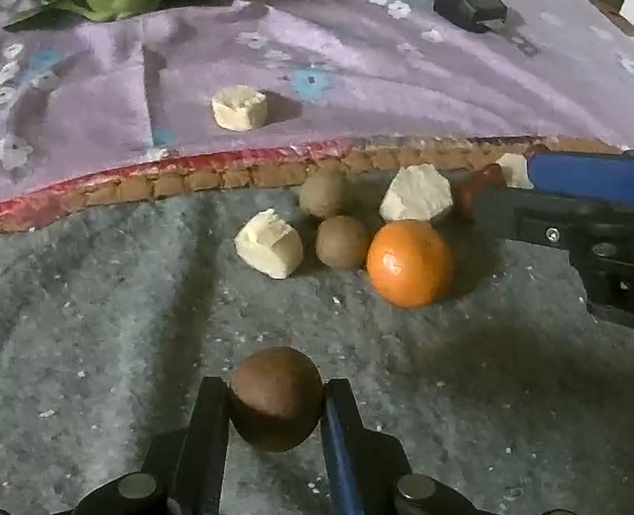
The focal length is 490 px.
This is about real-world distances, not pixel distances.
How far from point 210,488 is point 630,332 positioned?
0.200 meters

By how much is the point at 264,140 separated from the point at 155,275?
9.0cm

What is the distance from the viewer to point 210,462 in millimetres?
84

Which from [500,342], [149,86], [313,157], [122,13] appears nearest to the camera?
[500,342]

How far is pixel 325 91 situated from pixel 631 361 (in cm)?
20.8

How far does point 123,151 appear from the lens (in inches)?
9.03

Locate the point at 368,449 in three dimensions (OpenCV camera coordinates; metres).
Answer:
(0.010, 0.037, 0.089)

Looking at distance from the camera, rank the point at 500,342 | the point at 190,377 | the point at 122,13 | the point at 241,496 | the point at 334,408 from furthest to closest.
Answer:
the point at 122,13 > the point at 500,342 > the point at 190,377 > the point at 241,496 > the point at 334,408

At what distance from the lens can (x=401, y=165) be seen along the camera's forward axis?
22.8 cm

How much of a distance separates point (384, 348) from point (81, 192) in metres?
0.143

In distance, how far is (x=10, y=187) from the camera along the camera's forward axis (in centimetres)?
21.0

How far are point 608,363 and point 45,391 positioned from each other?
0.737ft

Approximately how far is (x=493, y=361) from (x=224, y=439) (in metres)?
0.120

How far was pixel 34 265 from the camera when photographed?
175mm

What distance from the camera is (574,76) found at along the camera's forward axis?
0.330m

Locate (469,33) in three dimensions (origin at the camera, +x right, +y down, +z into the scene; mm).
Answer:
(121, -173, 342)

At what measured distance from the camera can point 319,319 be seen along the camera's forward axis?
7.16 inches

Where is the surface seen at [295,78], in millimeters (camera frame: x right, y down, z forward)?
(-11, -100, 263)

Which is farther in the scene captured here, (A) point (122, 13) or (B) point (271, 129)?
(A) point (122, 13)

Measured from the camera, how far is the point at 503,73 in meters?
0.313

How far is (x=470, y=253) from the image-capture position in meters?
0.208

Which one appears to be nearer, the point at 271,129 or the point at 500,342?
the point at 500,342

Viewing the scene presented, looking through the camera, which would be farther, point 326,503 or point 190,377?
point 190,377
